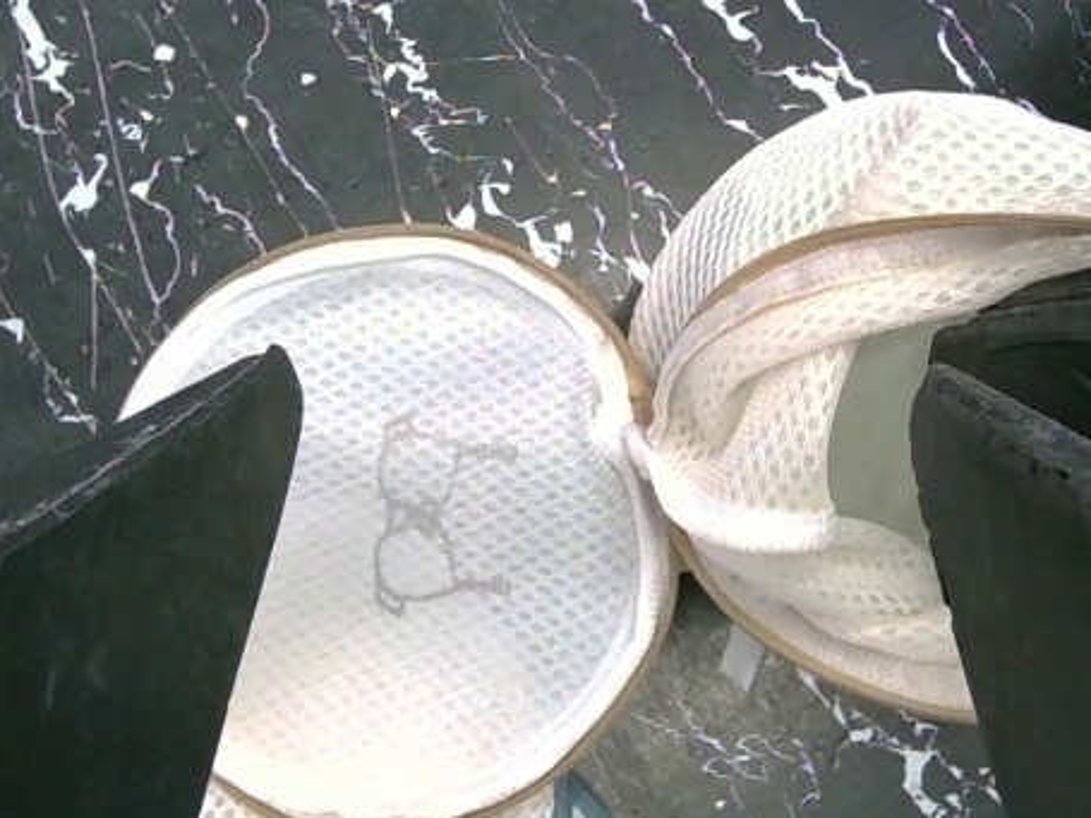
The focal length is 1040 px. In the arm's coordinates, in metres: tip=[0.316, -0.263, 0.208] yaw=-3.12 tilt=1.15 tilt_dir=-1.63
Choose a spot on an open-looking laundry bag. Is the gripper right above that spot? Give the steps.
Open-looking laundry bag: pixel (535, 452)
Spot straight below the gripper: (508, 465)
Offset right in the image ≈ 0.007 m
Offset up in the image ≈ 0.004 m
Image right, in the arm's axes = (cos(yaw), sin(yaw)) = (cos(-3.12), sin(-3.12)) = (-1.000, -0.022)
Image up, in the arm's axes = (-sin(yaw), cos(yaw)) = (0.022, -1.000)
Move = offset right × image right + offset up × image up = 0.007 × (-1.000, -0.022) + 0.004 × (0.022, -1.000) = (-0.007, -0.004) m
Target = tip + move = (0.316, -0.263) + (-0.007, -0.004) = (0.309, -0.267) m
Length of the move = √((-0.007)² + (-0.004)²) = 0.008 m
Lined up (within 0.02 m)? 0.008 < 0.02, so yes
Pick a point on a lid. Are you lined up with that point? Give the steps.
Lid: pixel (463, 603)
Spot straight below the gripper: (508, 465)
Offset right in the image ≈ -0.011 m
Offset up in the image ≈ -0.038 m
Image right, in the arm's axes = (cos(yaw), sin(yaw)) = (cos(-3.12), sin(-3.12)) = (-1.000, -0.022)
Image up, in the arm's axes = (-sin(yaw), cos(yaw)) = (0.022, -1.000)
Move = offset right × image right + offset up × image up = -0.011 × (-1.000, -0.022) + (-0.038) × (0.022, -1.000) = (0.010, 0.038) m
Target = tip + move = (0.316, -0.263) + (0.010, 0.038) = (0.326, -0.225) m
Length of the move = √(0.010² + 0.038²) = 0.039 m
Lined up (within 0.02 m)? 0.039 ≥ 0.02, so no
